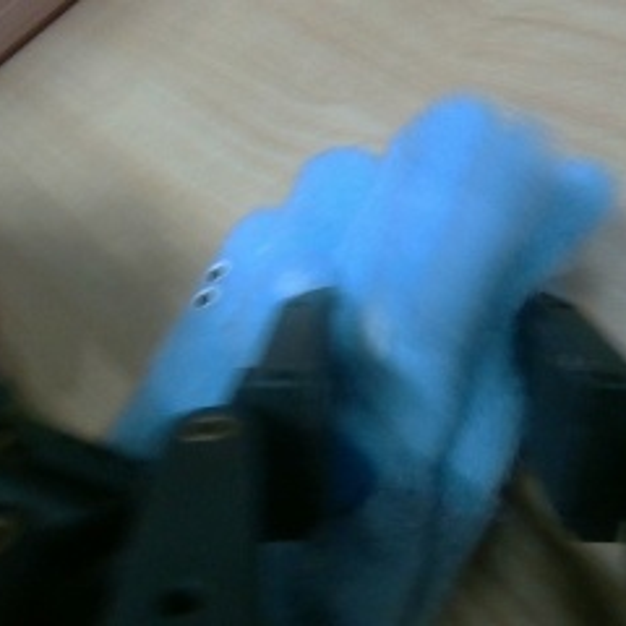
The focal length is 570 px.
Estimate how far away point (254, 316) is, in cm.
9.6
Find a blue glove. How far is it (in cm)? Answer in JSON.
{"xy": [434, 228], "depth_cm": 8.8}
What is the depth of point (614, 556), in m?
0.093
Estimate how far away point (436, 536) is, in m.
0.079
